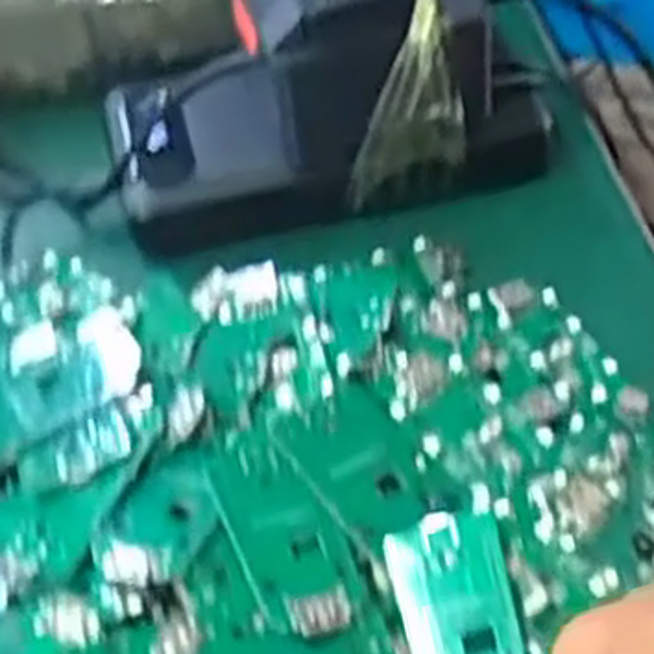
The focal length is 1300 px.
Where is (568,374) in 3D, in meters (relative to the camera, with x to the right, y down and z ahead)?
(0.078, 0.015, 0.420)

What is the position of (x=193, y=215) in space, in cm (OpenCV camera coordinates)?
(-4.6, -3.8, 46.7)

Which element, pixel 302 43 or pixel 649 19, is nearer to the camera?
pixel 302 43

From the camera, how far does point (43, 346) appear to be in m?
0.425

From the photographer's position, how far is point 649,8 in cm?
69.4

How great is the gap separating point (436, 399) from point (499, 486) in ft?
0.116

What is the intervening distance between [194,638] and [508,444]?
0.113 m

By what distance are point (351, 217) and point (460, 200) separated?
0.041 metres

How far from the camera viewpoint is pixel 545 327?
44.5cm

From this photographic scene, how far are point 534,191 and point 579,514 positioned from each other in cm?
16.6

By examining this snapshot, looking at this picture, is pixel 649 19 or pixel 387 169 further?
pixel 649 19

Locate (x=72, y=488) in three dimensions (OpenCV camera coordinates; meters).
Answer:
(-0.073, 0.047, 0.384)

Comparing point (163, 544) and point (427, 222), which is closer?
point (163, 544)

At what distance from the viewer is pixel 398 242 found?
18.59 inches

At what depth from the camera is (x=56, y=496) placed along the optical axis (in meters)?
0.384

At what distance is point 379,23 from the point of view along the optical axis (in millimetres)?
435

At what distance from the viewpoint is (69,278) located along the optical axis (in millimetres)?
460

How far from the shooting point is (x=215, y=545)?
369 millimetres

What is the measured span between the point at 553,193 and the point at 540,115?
0.029 meters

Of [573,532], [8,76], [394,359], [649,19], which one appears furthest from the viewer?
[649,19]

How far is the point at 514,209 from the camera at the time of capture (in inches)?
19.39

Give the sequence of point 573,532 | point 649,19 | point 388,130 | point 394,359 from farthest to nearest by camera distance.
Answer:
point 649,19 > point 388,130 > point 394,359 > point 573,532

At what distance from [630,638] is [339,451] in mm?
168
